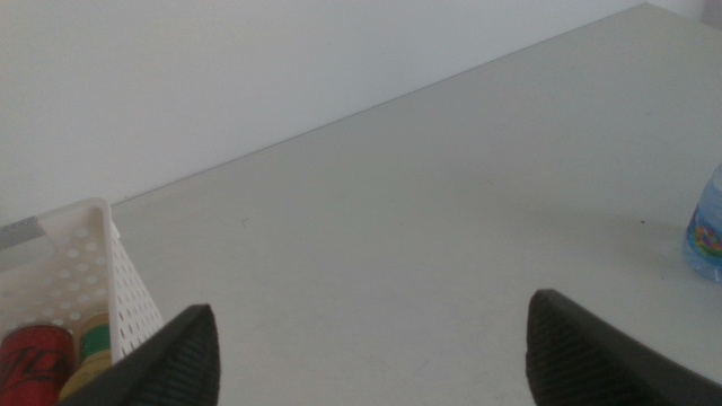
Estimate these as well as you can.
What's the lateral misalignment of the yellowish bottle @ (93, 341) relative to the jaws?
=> 0.219 m left
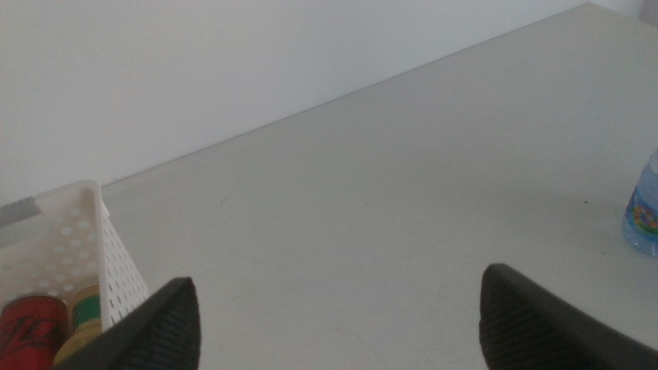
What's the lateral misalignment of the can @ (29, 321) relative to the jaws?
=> 0.259 m left
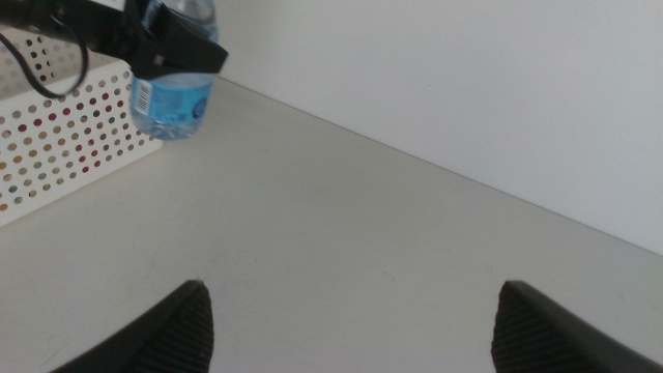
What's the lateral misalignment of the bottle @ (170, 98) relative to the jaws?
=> 0.128 m left
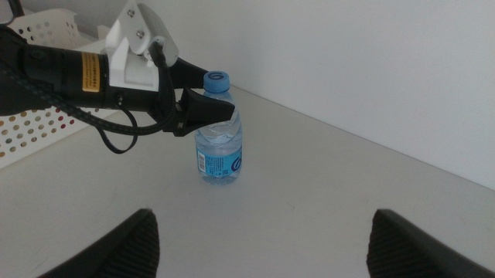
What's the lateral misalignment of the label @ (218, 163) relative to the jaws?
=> 0.045 m left
